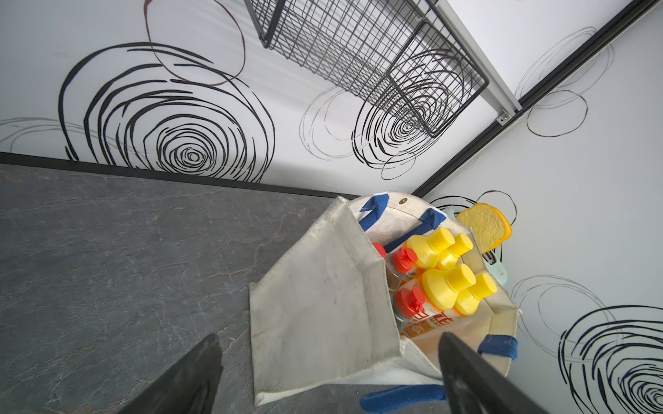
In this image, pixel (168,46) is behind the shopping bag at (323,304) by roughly 6 centimetres.
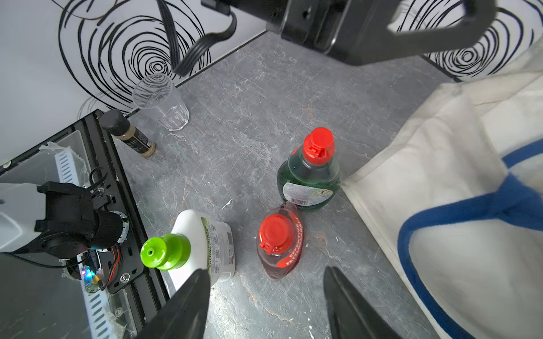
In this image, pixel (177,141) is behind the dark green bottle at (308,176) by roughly 23 centimetres.
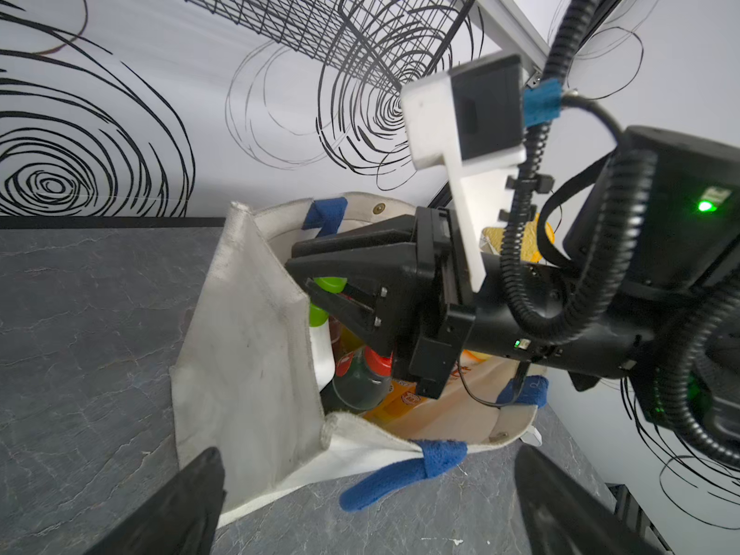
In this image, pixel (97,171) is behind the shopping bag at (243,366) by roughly 16 centimetres.
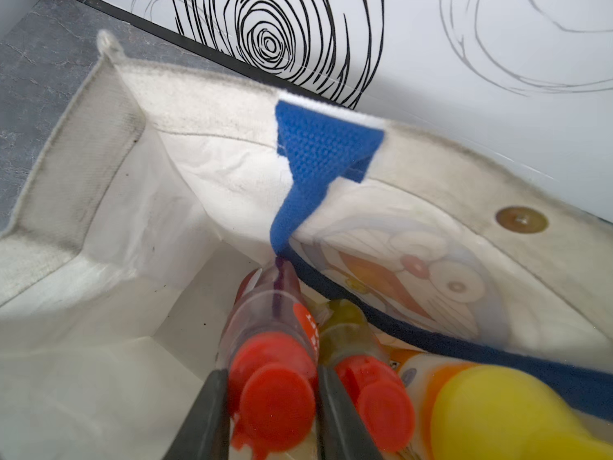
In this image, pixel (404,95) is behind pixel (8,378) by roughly 28 centimetres.
